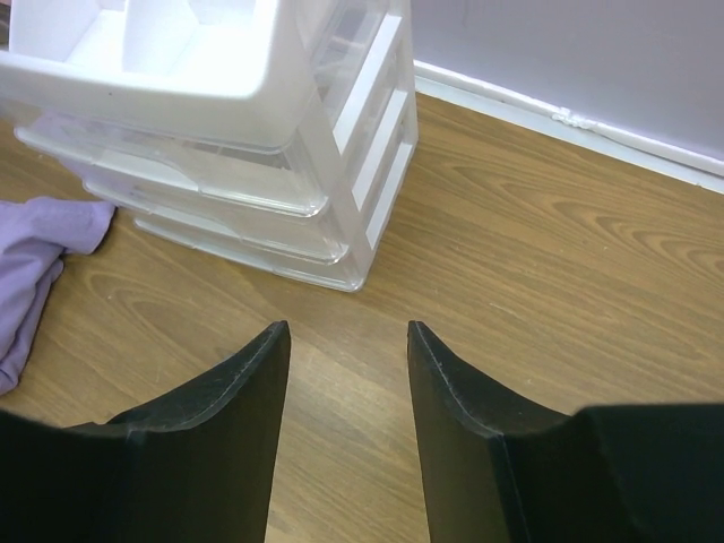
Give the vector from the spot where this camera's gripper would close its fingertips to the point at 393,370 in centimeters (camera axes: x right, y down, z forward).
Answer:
(2.8, 5.5, 19.6)

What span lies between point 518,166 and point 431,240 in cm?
10.4

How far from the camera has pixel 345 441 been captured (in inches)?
13.05

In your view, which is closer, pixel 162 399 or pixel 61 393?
pixel 162 399

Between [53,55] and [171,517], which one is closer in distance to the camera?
[171,517]

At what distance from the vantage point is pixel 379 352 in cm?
35.2

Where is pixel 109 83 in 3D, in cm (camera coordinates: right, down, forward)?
(-10.6, -7.9, 18.2)

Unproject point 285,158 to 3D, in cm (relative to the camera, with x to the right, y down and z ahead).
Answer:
(-3.6, -5.2, 20.2)

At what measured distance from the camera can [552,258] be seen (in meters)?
0.358

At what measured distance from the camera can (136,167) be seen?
0.879 feet

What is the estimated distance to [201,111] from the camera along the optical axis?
180mm

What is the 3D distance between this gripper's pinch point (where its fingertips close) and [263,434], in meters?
0.048

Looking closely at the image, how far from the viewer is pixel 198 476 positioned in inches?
2.72

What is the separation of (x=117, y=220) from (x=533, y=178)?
1.304 feet

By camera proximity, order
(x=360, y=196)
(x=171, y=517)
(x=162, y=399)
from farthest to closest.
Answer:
(x=360, y=196) > (x=162, y=399) > (x=171, y=517)

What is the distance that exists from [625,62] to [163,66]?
0.339m

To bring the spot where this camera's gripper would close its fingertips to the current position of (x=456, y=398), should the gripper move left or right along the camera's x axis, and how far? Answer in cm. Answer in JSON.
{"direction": "right", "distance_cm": 2.3}

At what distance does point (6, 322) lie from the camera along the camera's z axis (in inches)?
14.58

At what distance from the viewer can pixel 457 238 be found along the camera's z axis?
37.7 cm

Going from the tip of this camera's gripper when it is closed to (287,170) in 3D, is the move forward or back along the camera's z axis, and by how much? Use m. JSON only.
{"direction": "forward", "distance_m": 0.064}

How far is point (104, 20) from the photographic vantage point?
0.227m

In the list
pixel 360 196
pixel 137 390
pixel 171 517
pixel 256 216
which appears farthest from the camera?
pixel 137 390

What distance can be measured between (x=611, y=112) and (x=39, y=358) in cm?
55.9

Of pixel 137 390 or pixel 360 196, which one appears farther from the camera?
pixel 137 390

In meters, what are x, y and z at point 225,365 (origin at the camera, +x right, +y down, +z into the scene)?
(-0.033, 0.022, 0.105)

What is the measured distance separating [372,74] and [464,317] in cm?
19.1

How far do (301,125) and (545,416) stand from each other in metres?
0.164
